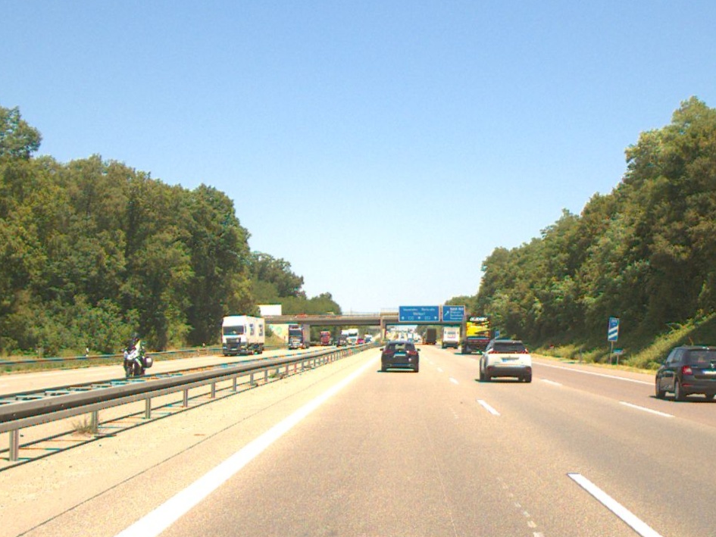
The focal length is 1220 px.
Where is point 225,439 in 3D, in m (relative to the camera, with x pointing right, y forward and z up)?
(-1.99, 18.42, -2.45)

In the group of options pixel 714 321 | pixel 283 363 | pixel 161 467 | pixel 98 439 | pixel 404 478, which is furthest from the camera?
pixel 714 321

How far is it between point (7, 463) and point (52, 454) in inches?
55.7

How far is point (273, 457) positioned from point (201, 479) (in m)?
2.53

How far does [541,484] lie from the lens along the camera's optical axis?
13.0 m

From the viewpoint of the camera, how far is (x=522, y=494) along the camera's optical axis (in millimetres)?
12208

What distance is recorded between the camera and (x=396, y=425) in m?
21.7

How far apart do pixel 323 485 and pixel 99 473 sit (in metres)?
2.77

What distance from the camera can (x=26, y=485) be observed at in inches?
502

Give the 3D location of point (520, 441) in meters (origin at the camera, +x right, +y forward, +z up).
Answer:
(2.50, 18.56, -2.54)

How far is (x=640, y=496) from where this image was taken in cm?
1201

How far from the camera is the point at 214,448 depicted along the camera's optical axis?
55.4 ft

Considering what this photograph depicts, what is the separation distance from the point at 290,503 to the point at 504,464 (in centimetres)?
431

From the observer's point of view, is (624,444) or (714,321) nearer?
(624,444)

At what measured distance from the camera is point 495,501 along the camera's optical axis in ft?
38.2

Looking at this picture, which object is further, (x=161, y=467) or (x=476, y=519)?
(x=161, y=467)

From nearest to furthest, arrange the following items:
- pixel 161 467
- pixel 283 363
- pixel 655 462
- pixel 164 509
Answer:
pixel 164 509, pixel 161 467, pixel 655 462, pixel 283 363

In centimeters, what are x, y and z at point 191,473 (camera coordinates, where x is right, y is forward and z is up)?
(-187, 1380, -221)

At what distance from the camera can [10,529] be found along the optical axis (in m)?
9.80

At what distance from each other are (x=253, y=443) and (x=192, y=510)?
21.9 feet

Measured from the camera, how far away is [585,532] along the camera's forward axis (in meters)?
9.71

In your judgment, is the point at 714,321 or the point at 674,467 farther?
the point at 714,321

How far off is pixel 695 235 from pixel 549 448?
6423 centimetres
